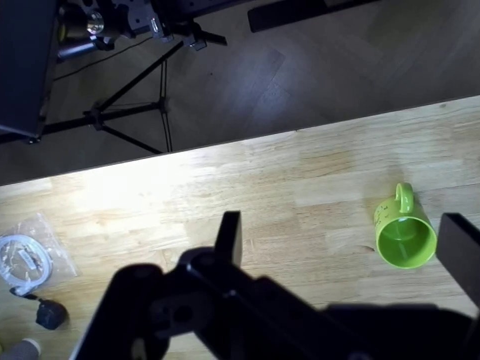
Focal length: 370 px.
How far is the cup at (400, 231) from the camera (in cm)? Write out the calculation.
Actual size ~ 11.8 cm
Endpoints: (384, 200), (419, 266)
Size in the image = sqrt((419 - 384)**2 + (266 - 200)**2) = 75 px
Distance = focal length * actual size / size in the image = 370 * 11.8 / 75 = 58.2 cm
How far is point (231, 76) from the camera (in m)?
1.36
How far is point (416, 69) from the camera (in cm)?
123.6
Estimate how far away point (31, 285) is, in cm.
85.2
